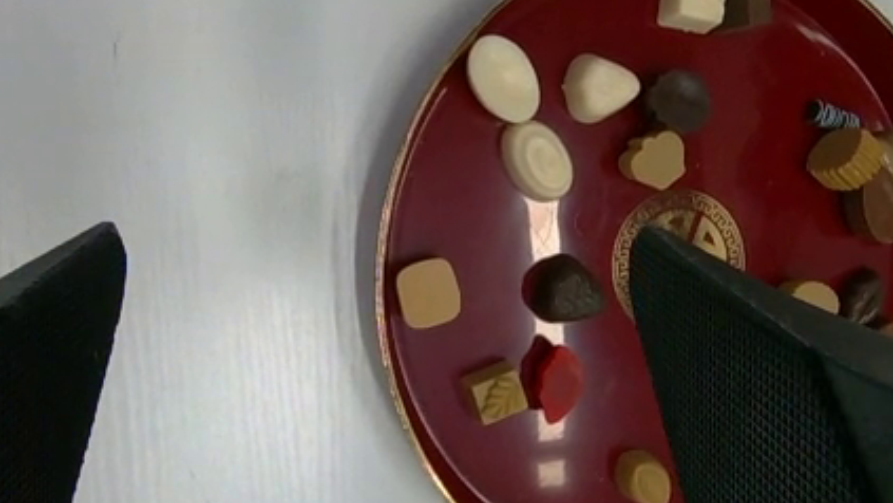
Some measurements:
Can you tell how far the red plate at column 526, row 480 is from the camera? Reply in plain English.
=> Looks like 364 millimeters.
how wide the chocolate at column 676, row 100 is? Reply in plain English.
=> I'd put it at 29 millimeters.
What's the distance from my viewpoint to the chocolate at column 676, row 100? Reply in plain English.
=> It's about 364 millimeters away.
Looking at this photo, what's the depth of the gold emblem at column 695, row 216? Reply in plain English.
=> It's about 387 millimeters away.
